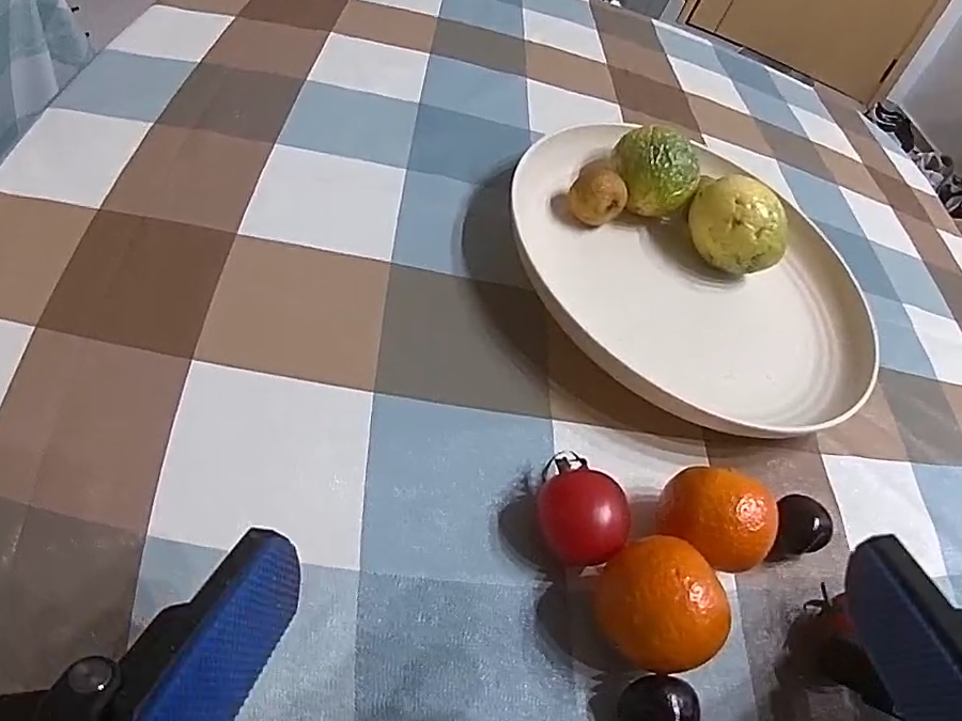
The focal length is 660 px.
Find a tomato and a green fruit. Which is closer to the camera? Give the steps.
Tomato: pixel (585, 507), depth ~ 21.8 cm
Green fruit: pixel (655, 156), depth ~ 34.8 cm
Compare the depths: 21.8 < 34.8
Closer to the camera: tomato
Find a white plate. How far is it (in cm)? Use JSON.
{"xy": [775, 354], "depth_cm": 34.2}
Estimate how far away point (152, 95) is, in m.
0.302
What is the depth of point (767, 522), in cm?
23.0
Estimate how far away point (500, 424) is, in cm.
26.1
